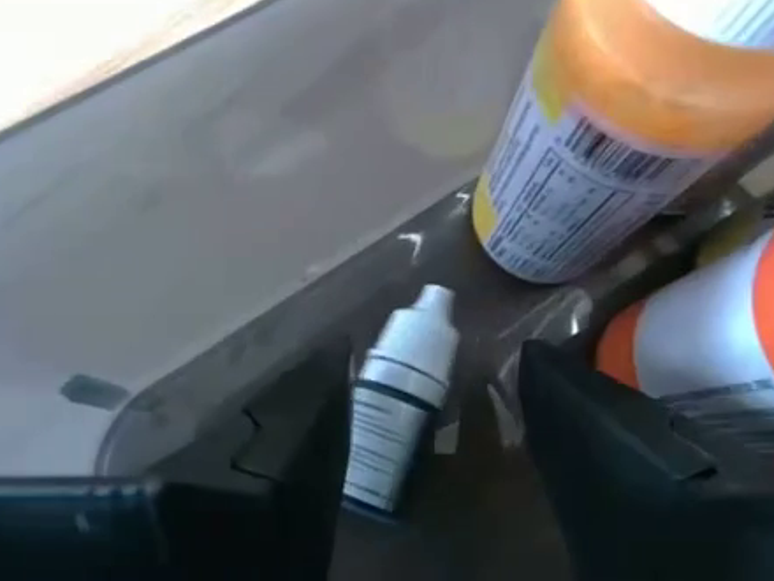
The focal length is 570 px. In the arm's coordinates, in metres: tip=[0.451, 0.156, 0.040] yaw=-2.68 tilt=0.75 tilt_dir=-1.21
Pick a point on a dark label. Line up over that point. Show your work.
Dark label: at (405, 398)
Spot straight below the gripper: (438, 382)
Error right in the picture ≈ -0.008 m
Error up in the picture ≈ -0.004 m
Picture right, in the arm's axes = (cos(yaw), sin(yaw)) = (cos(-2.68), sin(-2.68)) = (-0.895, -0.445)
Picture up, in the arm's axes = (-sin(yaw), cos(yaw)) = (0.445, -0.895)
Move = error right × picture right + error up × picture up = -0.008 × (-0.895, -0.445) + (-0.004) × (0.445, -0.895) = (0.005, 0.007) m
Goal = tip + move = (0.451, 0.156) + (0.005, 0.007) = (0.456, 0.163) m
Distance to move = √(0.005² + 0.007²) = 0.009 m
Lined up before the move (within 0.02 m)? 0.009 < 0.02, so yes
